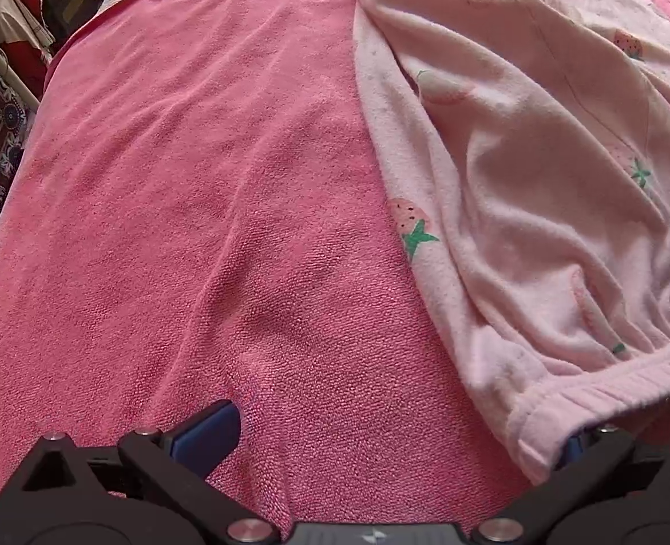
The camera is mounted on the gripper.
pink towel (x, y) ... (x=175, y=189)
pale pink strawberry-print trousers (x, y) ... (x=518, y=161)
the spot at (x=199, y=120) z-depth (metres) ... 0.233
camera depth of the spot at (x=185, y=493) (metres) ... 0.067
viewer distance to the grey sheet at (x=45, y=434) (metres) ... no grey sheet in view
